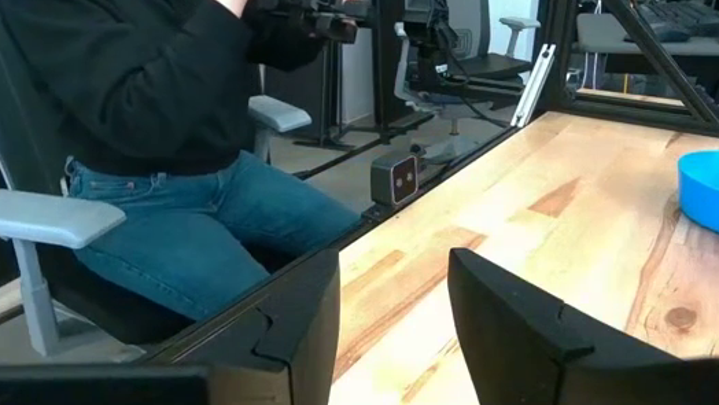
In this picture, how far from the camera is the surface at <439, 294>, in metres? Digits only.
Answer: 0.351
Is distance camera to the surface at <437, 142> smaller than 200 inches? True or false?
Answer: true
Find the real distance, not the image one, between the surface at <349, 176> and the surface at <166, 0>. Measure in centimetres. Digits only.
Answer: 167.2
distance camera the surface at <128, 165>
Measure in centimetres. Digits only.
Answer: 59.6
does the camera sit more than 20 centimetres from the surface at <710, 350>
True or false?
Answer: true
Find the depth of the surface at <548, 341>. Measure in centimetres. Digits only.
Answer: 6.3
